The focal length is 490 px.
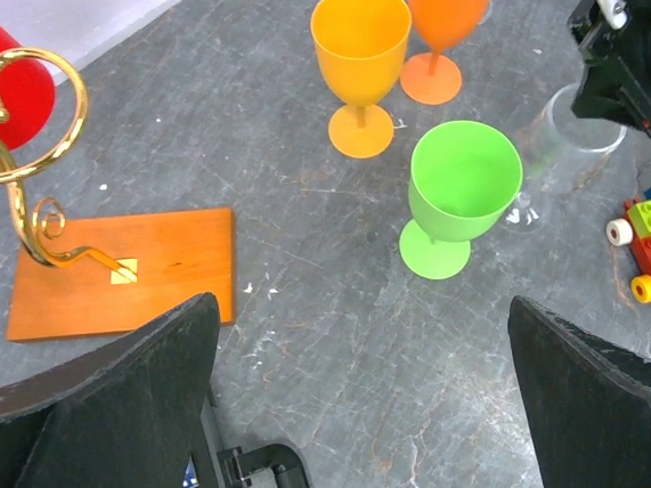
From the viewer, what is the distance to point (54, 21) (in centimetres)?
59.4

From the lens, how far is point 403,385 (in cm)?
46.5

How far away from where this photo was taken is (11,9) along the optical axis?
21.98 inches

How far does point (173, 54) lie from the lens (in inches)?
24.40

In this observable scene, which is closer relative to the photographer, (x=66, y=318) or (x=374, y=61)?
(x=374, y=61)

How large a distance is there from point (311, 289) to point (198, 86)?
0.286 metres

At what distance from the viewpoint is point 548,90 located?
0.569m

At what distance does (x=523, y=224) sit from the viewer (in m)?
0.513

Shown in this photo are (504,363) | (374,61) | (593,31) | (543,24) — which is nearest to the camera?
(593,31)

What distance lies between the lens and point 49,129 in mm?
593

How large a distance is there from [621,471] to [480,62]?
23.25 inches

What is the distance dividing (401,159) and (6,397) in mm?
501

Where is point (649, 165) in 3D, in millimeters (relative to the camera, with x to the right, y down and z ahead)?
(350, -85, 500)

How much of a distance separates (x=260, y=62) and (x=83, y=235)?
28.3cm

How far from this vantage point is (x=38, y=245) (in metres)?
0.363

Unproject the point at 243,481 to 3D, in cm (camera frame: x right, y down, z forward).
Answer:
(-6.6, 19.4, 40.7)

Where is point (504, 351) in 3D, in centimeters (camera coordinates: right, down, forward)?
(17.6, 10.6, 46.9)

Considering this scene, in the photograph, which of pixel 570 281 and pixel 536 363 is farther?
pixel 570 281

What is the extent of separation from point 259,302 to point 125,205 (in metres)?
0.185

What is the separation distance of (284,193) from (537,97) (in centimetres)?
32.1

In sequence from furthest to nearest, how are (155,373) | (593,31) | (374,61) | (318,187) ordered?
(318,187) > (374,61) > (593,31) > (155,373)

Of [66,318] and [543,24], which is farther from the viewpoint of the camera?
[543,24]

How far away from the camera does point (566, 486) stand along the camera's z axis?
102 mm
